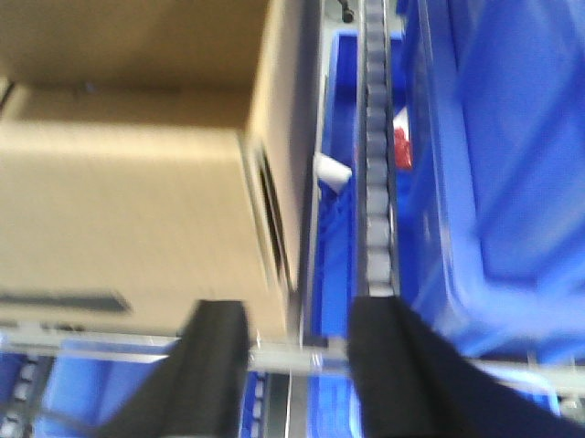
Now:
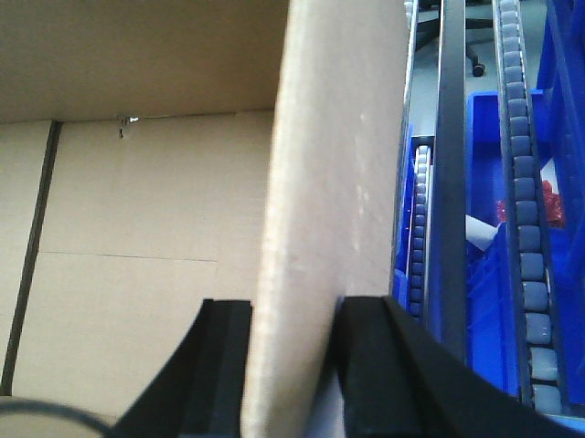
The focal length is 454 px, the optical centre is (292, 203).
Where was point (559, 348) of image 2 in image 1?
[396, 286]
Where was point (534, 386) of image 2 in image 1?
hidden
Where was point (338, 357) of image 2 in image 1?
on the gripper
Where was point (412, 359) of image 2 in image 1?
on the gripper
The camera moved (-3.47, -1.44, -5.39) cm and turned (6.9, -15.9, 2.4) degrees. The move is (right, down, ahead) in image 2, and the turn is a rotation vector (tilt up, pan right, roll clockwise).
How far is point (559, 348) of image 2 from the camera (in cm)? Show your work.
Same point in image 1: (396, 286)
Lens distortion: small
Corrected for the turn = (396, 286) rotated by (-6.9, 15.9, -2.4) degrees = (553, 350)
Disparity in x = 553 - 559 = -6 px, too small to triangulate
Depth by eye ~ 44.4 cm
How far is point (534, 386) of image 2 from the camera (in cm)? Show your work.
Same point in image 1: hidden, so can't triangulate
Depth by eye ~ 41.3 cm
